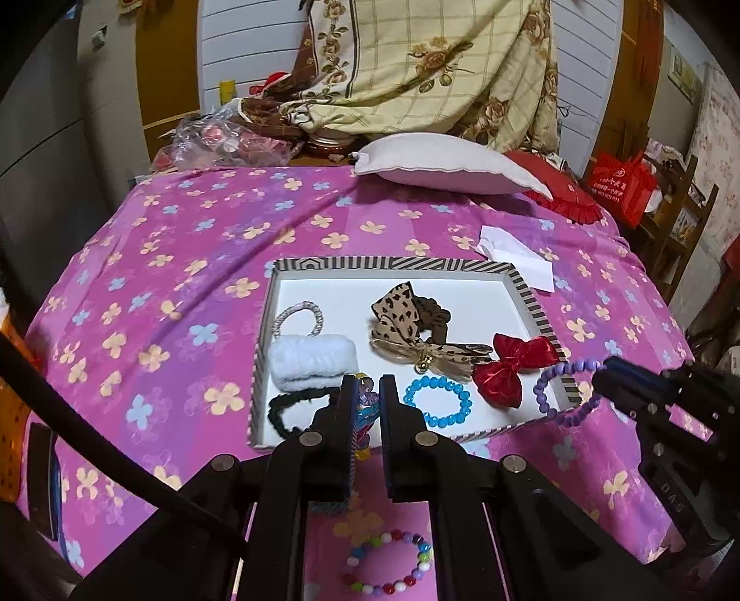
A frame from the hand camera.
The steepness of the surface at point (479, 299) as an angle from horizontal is 1 deg.
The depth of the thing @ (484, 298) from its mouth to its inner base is 32 mm.
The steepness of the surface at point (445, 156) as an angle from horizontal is 18 deg.
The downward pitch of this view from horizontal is 47 deg.
